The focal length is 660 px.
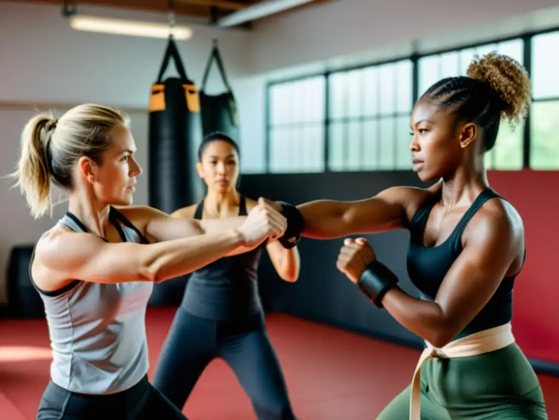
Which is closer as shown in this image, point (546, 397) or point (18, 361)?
point (546, 397)

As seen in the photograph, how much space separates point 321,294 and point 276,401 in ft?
12.2

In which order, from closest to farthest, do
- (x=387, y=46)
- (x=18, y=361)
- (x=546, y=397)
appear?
1. (x=546, y=397)
2. (x=18, y=361)
3. (x=387, y=46)

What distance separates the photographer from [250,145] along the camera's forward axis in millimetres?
8008

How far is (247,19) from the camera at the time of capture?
668 centimetres

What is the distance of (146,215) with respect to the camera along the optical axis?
6.47 feet

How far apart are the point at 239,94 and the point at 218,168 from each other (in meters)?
5.04

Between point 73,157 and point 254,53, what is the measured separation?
6.36 metres

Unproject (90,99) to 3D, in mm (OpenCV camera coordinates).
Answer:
(-1987, -1161, 6973)

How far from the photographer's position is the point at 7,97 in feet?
21.6

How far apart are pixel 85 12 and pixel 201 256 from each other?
238 inches

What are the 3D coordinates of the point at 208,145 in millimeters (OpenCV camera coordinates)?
(-335, -301, 3119)

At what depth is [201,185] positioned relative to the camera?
626 cm

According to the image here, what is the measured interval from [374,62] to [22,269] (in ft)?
12.9

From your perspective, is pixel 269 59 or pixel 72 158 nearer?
pixel 72 158

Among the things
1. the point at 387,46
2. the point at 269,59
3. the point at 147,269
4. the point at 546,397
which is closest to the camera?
the point at 147,269

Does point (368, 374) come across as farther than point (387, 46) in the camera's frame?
No

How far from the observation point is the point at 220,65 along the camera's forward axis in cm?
639

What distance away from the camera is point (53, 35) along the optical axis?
6781mm

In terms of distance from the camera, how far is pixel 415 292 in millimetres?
5066

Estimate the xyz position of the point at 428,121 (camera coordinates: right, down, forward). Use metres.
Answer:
(0.38, -0.23, 1.70)

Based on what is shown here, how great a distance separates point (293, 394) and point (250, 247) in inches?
97.1

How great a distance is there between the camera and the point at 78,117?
67.3 inches
